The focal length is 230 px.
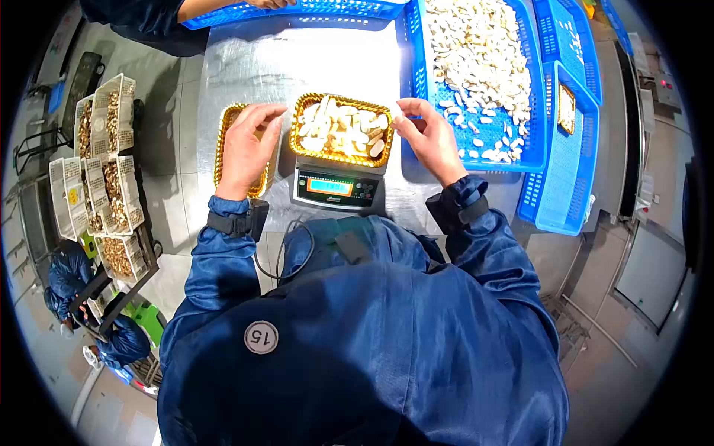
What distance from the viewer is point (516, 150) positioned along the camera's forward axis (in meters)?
0.553

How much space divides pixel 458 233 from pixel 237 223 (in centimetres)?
33.4

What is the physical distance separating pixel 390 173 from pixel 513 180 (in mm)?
433

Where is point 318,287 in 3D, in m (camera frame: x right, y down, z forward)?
(-0.029, 0.066, 0.201)

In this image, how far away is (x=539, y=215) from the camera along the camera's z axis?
52.8 cm

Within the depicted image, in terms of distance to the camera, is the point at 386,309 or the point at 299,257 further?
the point at 299,257

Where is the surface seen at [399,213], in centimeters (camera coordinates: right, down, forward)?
(12.9, -0.4, 59.3)

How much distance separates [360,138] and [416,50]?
0.305 m

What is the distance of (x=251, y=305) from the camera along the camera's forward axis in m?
0.183

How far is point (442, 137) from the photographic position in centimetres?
29.8

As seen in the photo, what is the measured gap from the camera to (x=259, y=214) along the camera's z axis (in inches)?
13.78

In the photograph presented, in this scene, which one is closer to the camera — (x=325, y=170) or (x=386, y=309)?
(x=386, y=309)

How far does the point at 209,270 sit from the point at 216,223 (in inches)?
2.75

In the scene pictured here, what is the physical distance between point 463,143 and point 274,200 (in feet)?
1.695

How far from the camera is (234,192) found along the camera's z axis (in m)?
0.292

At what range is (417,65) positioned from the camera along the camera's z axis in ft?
1.515

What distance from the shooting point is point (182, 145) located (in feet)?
3.637

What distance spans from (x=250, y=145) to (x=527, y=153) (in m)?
0.746

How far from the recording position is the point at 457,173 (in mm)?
306

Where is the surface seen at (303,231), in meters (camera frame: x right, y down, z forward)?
(-0.100, 0.034, 0.475)
